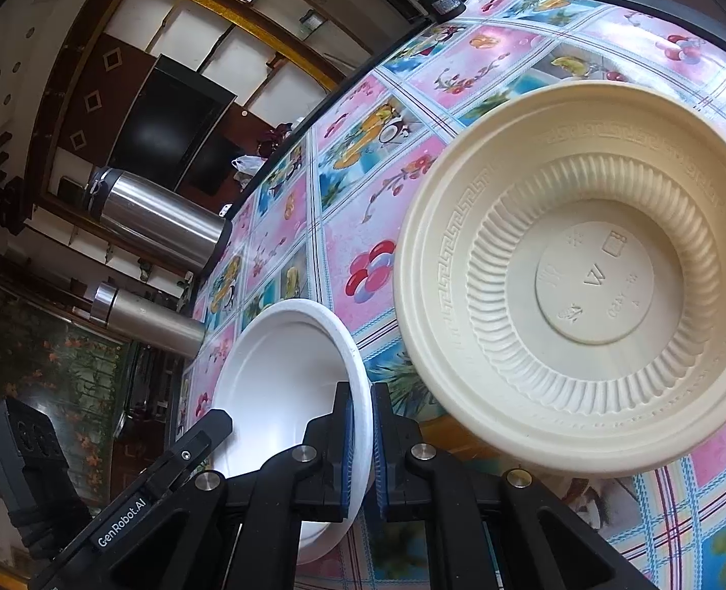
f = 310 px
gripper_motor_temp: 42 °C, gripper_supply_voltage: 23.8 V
Which is the closer of the two, the spot at (241,287) or the white bowl seen at (278,383)? white bowl seen at (278,383)
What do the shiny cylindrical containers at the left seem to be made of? Shiny metal, probably stainless steel
Taking depth into account, what's the distance between the spot at (307,474) and the white bowl seen at (278,383), in m? Leave out the unit. 0.109
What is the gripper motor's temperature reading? The gripper motor's temperature reads 42 °C.
How far off is the spot at (182,93) from whoever took this picture, in m? Leave out the unit. 1.563
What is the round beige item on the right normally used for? It is normally used for holding food.
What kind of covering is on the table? The table is covered with a colorful tablecloth printed with fruit and flowers.
So how far away from us is the spot at (472,407) in this picture, in m? Leave out the unit. 0.080
